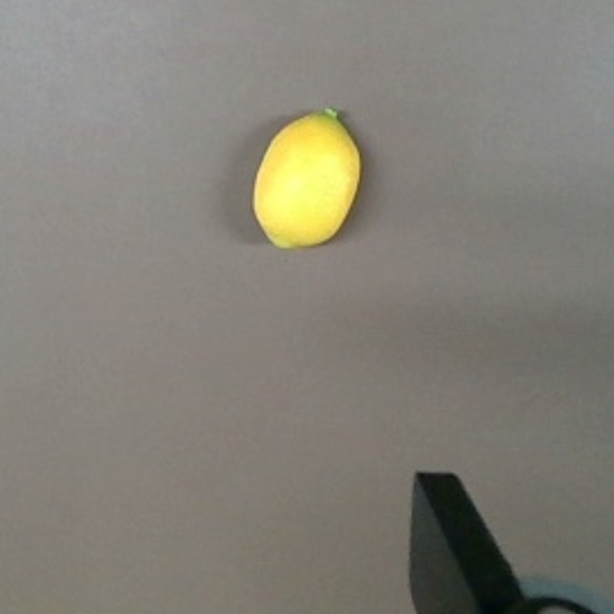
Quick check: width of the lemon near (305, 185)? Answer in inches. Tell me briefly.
I'd put it at 2.4 in.
